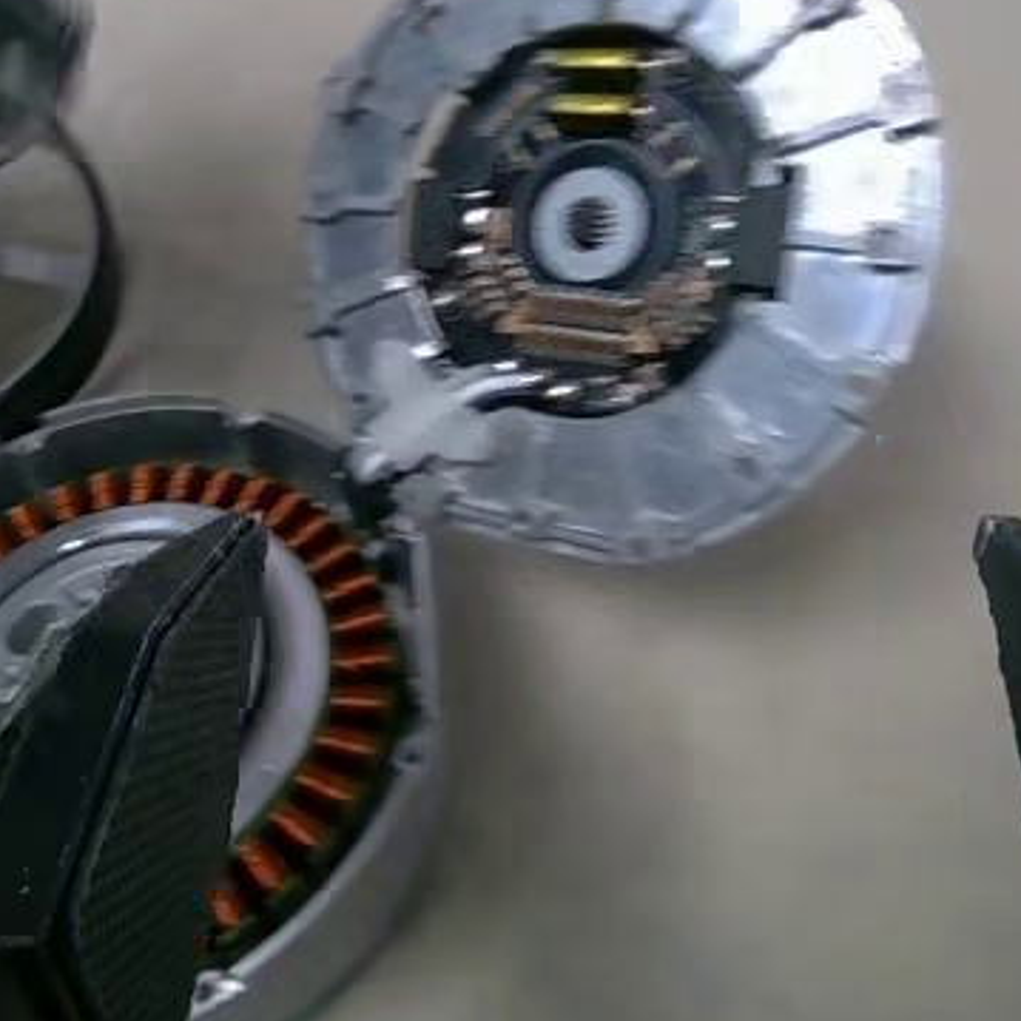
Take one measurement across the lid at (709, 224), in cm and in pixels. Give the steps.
Actual size ≈ 7.7 cm
Edge pixels: (308, 224), (939, 224)
Size in pixels = 939 - 308 = 631 px
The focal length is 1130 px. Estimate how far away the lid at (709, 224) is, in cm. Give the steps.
Depth = focal length × actual size / size in pixels = 1130 × 7.7 / 631 = 13.8 cm
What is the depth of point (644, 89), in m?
0.13
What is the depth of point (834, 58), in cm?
12.0
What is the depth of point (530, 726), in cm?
14.5
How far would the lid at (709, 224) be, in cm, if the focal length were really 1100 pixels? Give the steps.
Depth = focal length × actual size / size in pixels = 1100 × 7.7 / 631 = 13.4 cm
